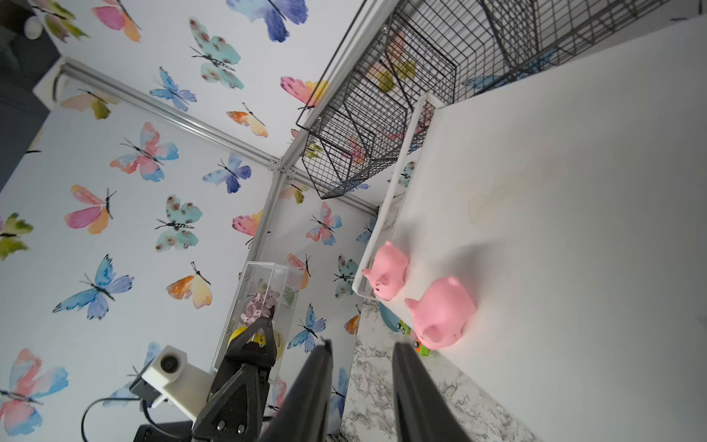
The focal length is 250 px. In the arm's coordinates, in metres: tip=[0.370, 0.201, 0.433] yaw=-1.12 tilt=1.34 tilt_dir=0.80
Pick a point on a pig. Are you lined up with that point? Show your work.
Pig: pixel (443, 310)
Going straight down, the gripper lands at: (497, 385)
Error right in the picture: about -0.008 m
Error up in the picture: about 0.036 m
Picture right, in the arm's axes = (cos(yaw), sin(yaw)) = (cos(-1.12), sin(-1.12)) = (0.436, -0.900)
Picture up, in the arm's axes = (-sin(yaw), cos(yaw)) = (0.900, 0.436)
Move = error right * picture right + error up * picture up = -0.008 * (0.436, -0.900) + 0.036 * (0.900, 0.436) = (0.029, 0.023) m
Target = tip + move = (0.370, 0.201) + (0.029, 0.023) = (0.399, 0.224) m
Length of the move = sqrt(0.029^2 + 0.023^2) = 0.037 m
Lined up (within 0.02 m)? 0.037 >= 0.02, so no
